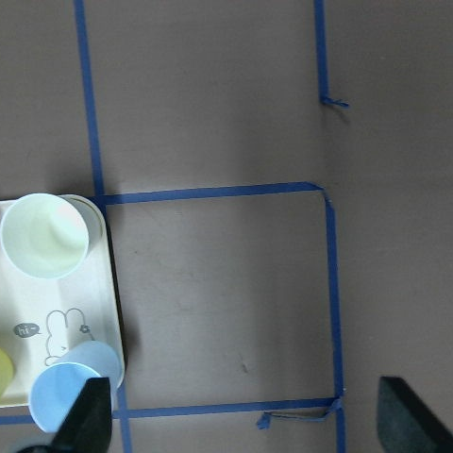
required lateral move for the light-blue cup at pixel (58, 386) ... Left.
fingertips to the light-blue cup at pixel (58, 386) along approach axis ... 268mm.
